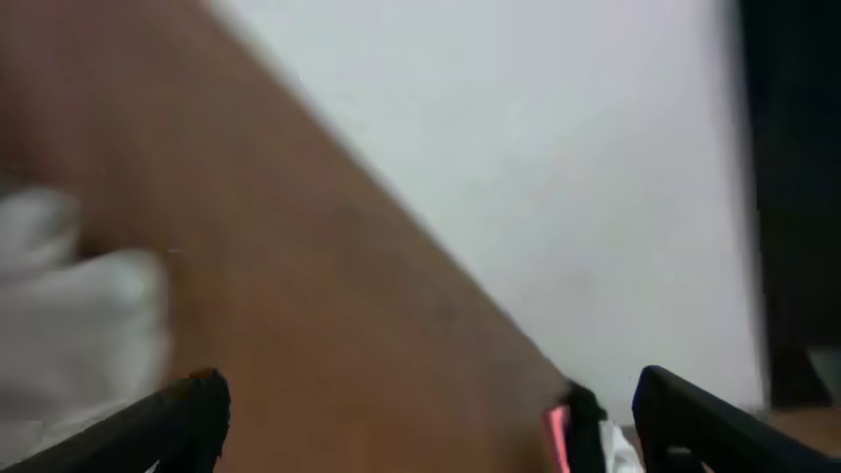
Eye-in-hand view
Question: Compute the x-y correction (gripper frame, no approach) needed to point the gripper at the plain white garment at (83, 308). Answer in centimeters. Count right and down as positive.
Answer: (-15.2, 4.0)

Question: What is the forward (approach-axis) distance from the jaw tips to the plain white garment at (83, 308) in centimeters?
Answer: 8.5

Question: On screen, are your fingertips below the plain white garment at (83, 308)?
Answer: yes

